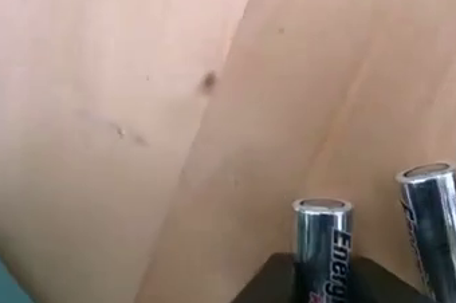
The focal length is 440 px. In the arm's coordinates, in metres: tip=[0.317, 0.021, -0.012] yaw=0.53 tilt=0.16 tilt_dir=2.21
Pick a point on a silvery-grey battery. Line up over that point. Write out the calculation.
Silvery-grey battery: at (322, 254)
Where the gripper would land: (329, 272)
Offset right in the image ≈ -0.003 m
Offset up in the image ≈ 0.010 m
Image right, in the arm's axes = (cos(yaw), sin(yaw)) = (cos(0.53), sin(0.53)) = (0.863, 0.506)
Image up, in the arm's axes = (-sin(yaw), cos(yaw)) = (-0.506, 0.863)
Move = offset right × image right + offset up × image up = -0.003 × (0.863, 0.506) + 0.010 × (-0.506, 0.863) = (-0.008, 0.007) m
New position = tip + move = (0.317, 0.021) + (-0.008, 0.007) = (0.309, 0.028) m
Distance to move = √((-0.008)² + 0.007²) = 0.011 m
Lined up before the move (within 0.02 m)? 0.011 < 0.02, so yes
